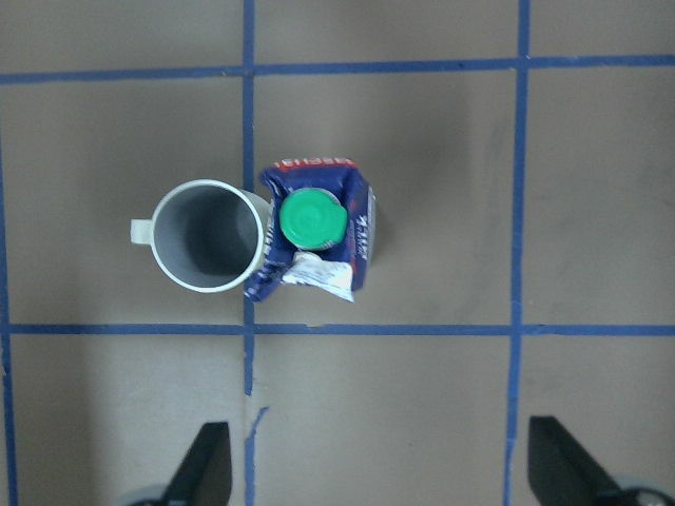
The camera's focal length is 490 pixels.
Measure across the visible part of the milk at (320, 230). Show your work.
True span ≈ 6.1 cm
Endpoints: (268, 227), (373, 234)
Apparent span = √((373 - 268)² + (234 - 227)²) = 105 px
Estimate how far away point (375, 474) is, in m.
0.460
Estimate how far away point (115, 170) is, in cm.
45.0
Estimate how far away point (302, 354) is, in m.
0.454
